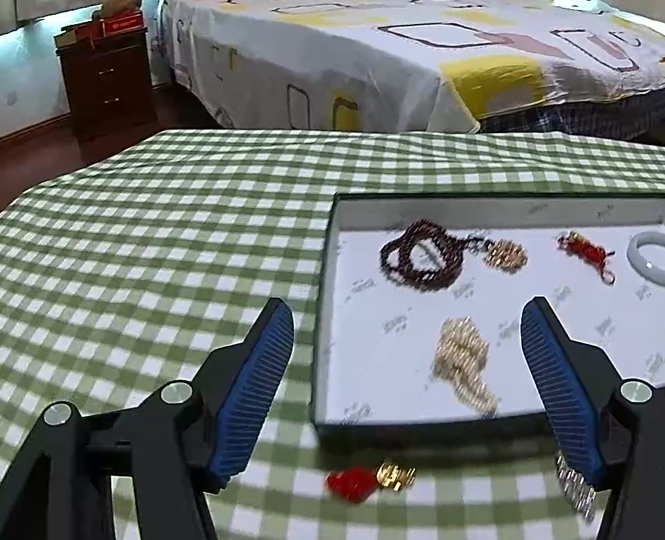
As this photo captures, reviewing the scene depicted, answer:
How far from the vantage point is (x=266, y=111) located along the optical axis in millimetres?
1019

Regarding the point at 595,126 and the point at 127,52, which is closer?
the point at 595,126

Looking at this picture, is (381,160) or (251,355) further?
(381,160)

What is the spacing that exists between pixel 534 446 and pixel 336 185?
1.008 feet

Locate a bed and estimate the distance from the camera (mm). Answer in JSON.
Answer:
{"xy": [423, 57], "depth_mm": 579}

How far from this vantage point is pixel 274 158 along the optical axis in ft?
1.562

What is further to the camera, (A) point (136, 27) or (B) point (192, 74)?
(A) point (136, 27)

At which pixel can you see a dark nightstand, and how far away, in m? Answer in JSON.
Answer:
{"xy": [105, 81], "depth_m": 1.715}

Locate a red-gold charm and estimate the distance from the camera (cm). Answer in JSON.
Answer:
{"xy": [367, 478], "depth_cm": 20.4}

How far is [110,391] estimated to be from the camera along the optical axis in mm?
255

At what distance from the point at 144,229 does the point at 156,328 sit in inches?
5.25

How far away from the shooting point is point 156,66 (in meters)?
2.044

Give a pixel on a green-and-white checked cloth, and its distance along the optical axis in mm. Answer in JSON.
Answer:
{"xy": [139, 278], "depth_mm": 338}

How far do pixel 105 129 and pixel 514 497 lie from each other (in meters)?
2.189

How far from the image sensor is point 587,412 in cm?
7.0

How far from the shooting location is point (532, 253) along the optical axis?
33.1 cm

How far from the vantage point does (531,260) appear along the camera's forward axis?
325 mm

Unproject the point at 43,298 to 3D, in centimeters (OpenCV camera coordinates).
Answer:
(-25.3, 3.5, 32.0)

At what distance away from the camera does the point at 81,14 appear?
5.575 feet

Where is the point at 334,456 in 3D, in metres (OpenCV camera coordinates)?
(-0.002, 0.101, 0.222)

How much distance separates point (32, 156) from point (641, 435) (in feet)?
7.811
